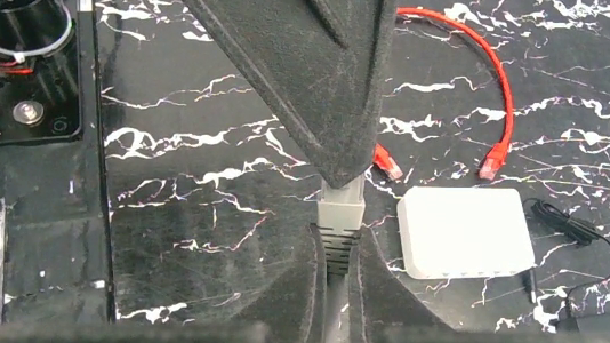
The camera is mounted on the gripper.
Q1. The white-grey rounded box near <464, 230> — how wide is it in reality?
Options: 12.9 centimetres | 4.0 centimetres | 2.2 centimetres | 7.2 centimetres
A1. 7.2 centimetres

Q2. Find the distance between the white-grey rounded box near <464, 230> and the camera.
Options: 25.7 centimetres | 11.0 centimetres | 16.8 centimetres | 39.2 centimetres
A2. 39.2 centimetres

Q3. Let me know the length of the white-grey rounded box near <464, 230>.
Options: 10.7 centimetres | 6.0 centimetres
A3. 10.7 centimetres

